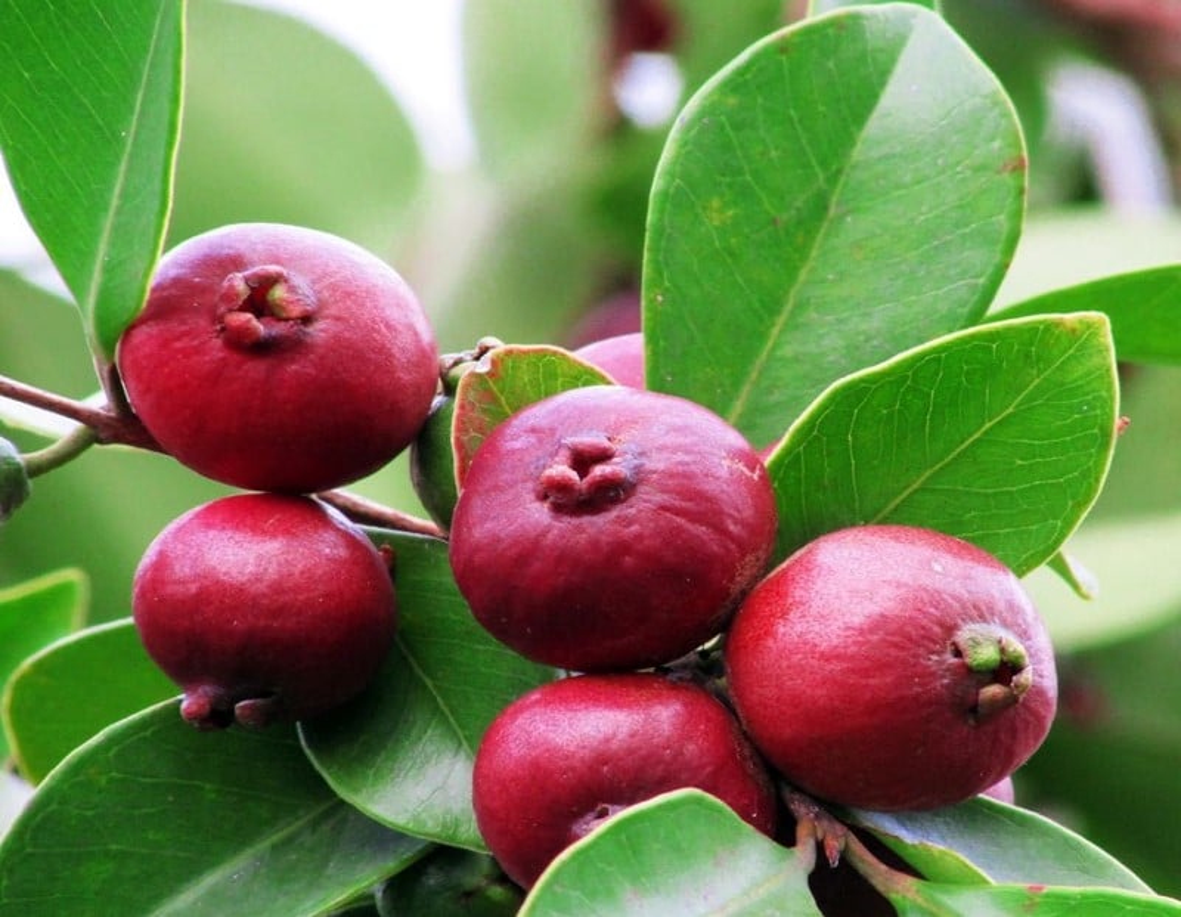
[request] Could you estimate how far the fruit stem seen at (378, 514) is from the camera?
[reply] About 9.9 in.
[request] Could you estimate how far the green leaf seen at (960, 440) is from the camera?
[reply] About 9.2 in.
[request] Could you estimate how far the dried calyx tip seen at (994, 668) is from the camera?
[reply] About 8.3 in.
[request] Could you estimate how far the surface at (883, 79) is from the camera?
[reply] About 9.9 in.
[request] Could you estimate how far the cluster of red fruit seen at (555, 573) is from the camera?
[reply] About 8.6 in.
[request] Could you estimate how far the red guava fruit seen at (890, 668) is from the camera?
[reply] About 8.3 in.
